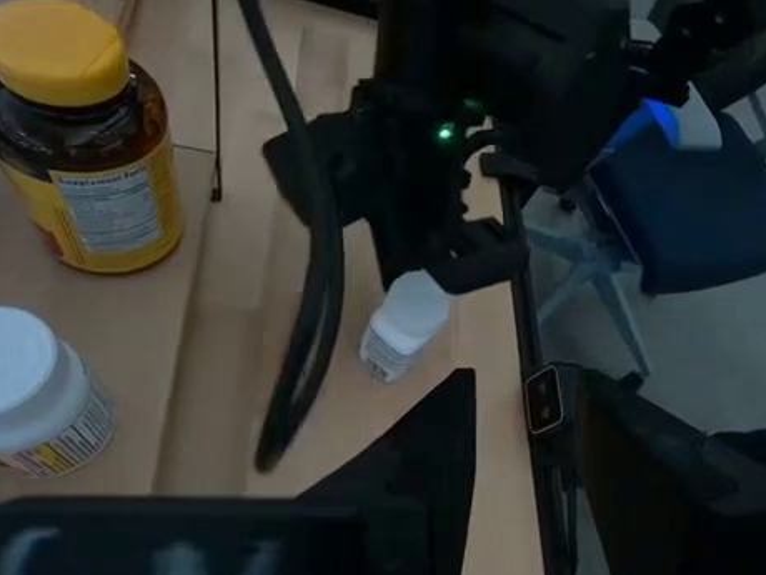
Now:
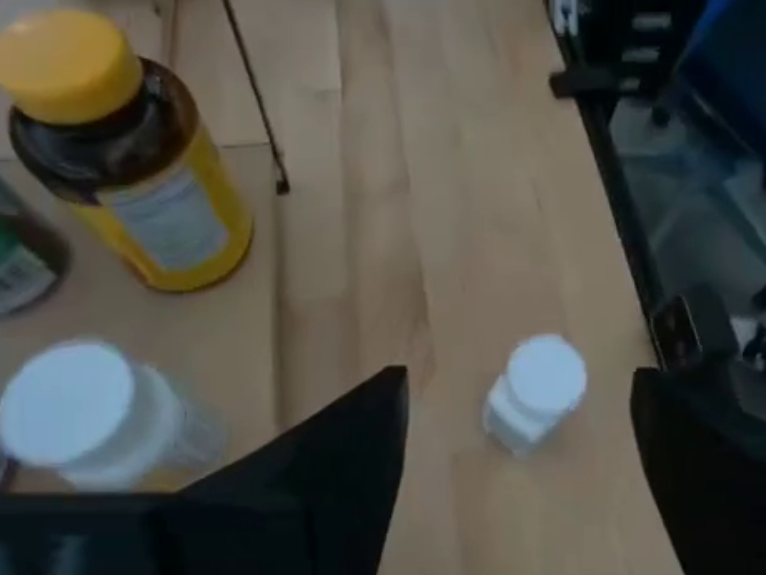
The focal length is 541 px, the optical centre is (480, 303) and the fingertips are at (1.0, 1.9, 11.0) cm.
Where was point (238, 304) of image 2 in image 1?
[152, 297]
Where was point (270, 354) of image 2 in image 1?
[175, 351]
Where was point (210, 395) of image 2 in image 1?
[107, 379]
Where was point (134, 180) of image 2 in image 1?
[91, 168]
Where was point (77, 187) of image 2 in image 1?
[26, 157]
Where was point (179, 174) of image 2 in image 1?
[136, 172]
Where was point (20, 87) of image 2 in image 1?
[9, 62]
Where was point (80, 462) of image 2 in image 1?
out of view
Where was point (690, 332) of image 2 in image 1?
[556, 399]
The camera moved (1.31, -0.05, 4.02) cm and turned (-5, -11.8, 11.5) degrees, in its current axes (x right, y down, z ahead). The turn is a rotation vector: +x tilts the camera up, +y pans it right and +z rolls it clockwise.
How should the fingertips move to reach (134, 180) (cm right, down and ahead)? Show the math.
In image 1: (91, 168)
Lens distortion: small
With the camera's turn undone = (91, 168) rotated by (5, 11.8, -11.5) degrees = (214, 199)
Shift in x = 214 - 134 = 80 px
Pixels from centre = 214 - 480 = -266 px
Depth = (focal length * move right - pixels from centre * move ahead) / shift = (541 * 1.31 - (-266) * 4.02) / 80 = (708.71 - (-1069.32)) / 80 = 1778.03 / 80 = 22.2 cm
Right of the camera: about -14.4 cm
Down from the camera: about -5.1 cm
From the fingertips = (right, down, depth) - fingertips = (-14.4, -5.1, 22.2) - (1.0, 1.9, 11.0) = (-15.4, -7.0, 11.2) cm
If I closed now, would that point be between the fingertips? no
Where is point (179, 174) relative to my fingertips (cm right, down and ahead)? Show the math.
In image 1: (136, 172)
Lens distortion: small
With the camera's turn undone = (136, 172) rotated by (5, 11.8, -11.5) degrees = (250, 193)
Shift in x = 250 - 179 = 71 px
Pixels from centre = 250 - 480 = -230 px
Depth = (focal length * move right - pixels from centre * move ahead) / shift = (541 * 1.31 - (-230) * 4.02) / 71 = (708.71 - (-924.6)) / 71 = 1633.31 / 71 = 23.0 cm
Right of the camera: about -12.9 cm
Down from the camera: about -5.6 cm
From the fingertips = (right, down, depth) - fingertips = (-12.9, -5.6, 23.0) - (1.0, 1.9, 11.0) = (-13.9, -7.5, 12.0) cm
If I closed now, would that point be between the fingertips? no
